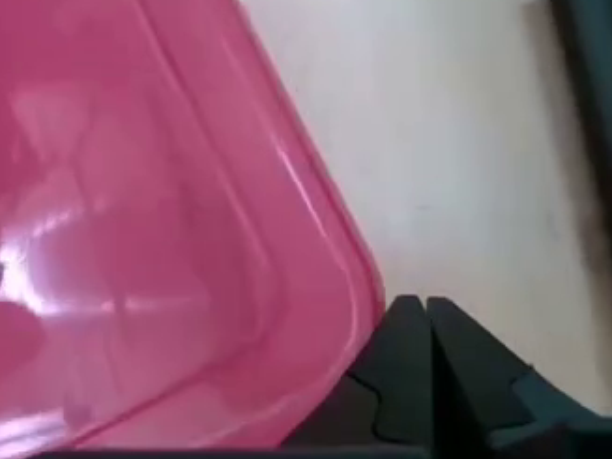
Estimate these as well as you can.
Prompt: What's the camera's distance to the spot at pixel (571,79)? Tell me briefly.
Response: Approximately 6.4 in.

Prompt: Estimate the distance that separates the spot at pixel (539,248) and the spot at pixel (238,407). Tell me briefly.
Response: approx 3.5 in

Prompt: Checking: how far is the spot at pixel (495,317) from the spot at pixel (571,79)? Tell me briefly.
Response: Approximately 2.7 in.

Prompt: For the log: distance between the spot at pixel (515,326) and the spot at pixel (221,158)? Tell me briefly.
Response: I'd say 3.5 in.

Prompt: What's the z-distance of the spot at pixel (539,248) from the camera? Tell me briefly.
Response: 6.2 in.

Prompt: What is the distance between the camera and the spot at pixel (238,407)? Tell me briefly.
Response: Roughly 6.2 in.

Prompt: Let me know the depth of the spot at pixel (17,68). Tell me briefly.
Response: I'd say 6.8 in.

